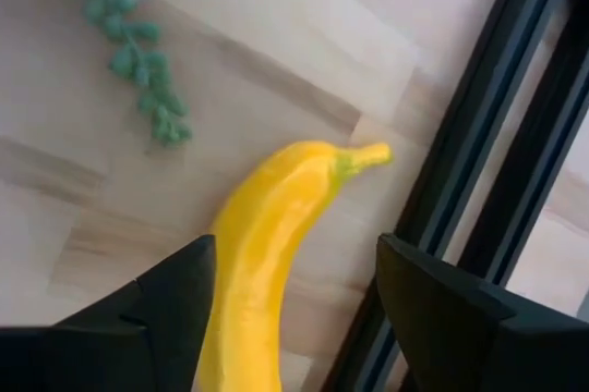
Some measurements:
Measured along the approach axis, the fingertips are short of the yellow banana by 0.057 m.
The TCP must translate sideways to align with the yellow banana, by 0.009 m to the left.
